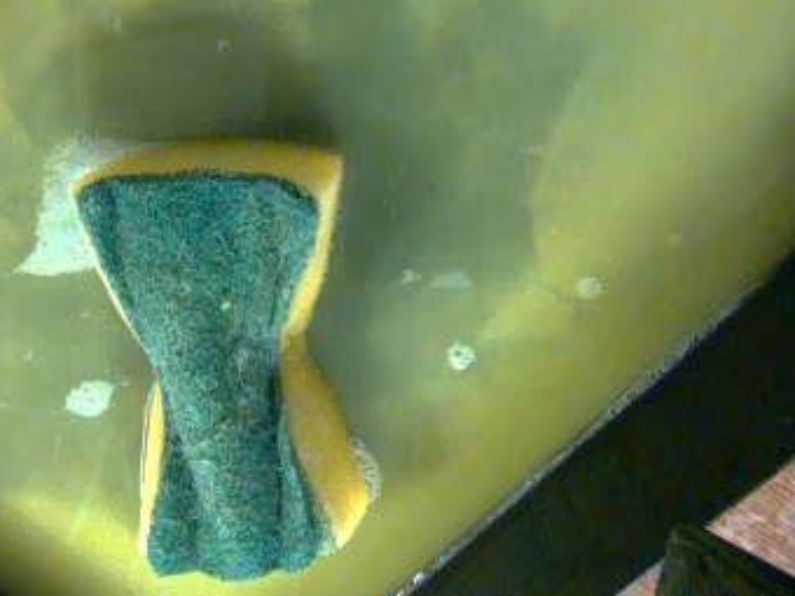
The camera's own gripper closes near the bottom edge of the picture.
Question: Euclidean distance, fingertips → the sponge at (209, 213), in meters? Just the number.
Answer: 0.07

